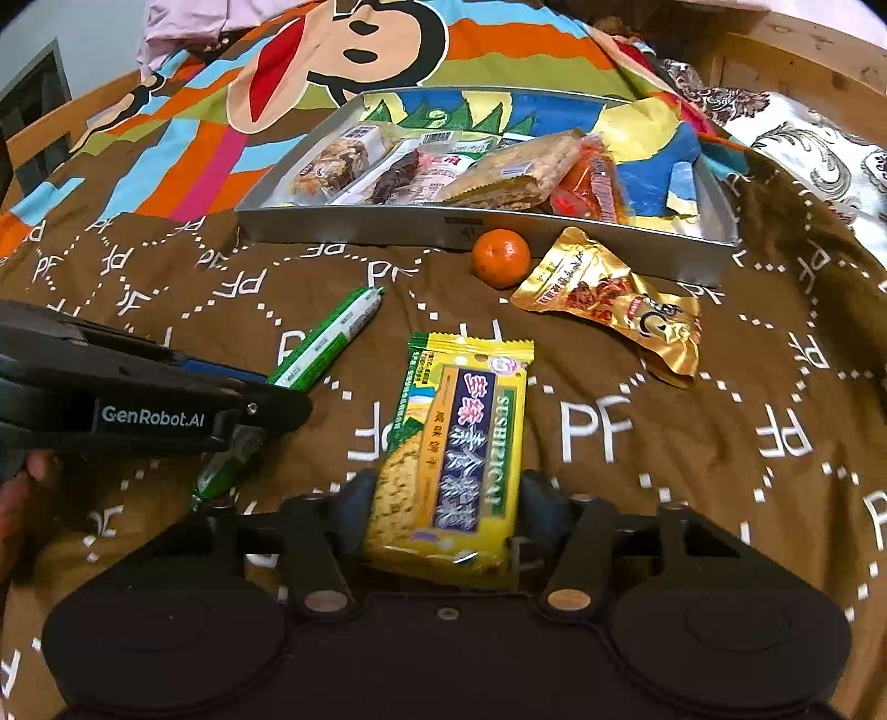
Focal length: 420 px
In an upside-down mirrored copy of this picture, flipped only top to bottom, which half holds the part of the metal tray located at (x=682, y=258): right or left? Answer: right
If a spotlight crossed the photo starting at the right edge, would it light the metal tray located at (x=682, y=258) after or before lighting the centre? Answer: before
